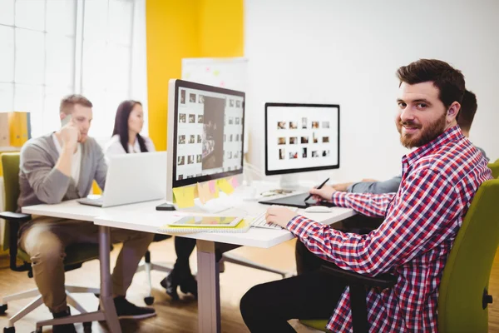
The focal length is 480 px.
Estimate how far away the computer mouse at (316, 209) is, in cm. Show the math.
Endpoints: (304, 210), (331, 210)
Real size ≈ 11.0 cm
Apparent size = 331 - 304 = 27 px
Depth = focal length * real size / apparent size = 480 * 11.0 / 27 = 195.6 cm
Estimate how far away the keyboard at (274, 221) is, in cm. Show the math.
Endpoints: (250, 226), (296, 209)
Real size ≈ 16.9 cm
Apparent size = sqrt((296 - 250)^2 + (226 - 209)^2) = 49 px
Depth = focal length * real size / apparent size = 480 * 16.9 / 49 = 165.6 cm
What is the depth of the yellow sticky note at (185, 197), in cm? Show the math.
Endpoints: (185, 185), (185, 208)
Real size ≈ 8.8 cm
Apparent size = 208 - 185 = 23 px
Depth = focal length * real size / apparent size = 480 * 8.8 / 23 = 183.7 cm
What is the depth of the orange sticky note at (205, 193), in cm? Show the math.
Endpoints: (201, 182), (205, 202)
Real size ≈ 8.6 cm
Apparent size = sqrt((205 - 201)^2 + (202 - 182)^2) = 20 px
Depth = focal length * real size / apparent size = 480 * 8.6 / 20 = 206.4 cm
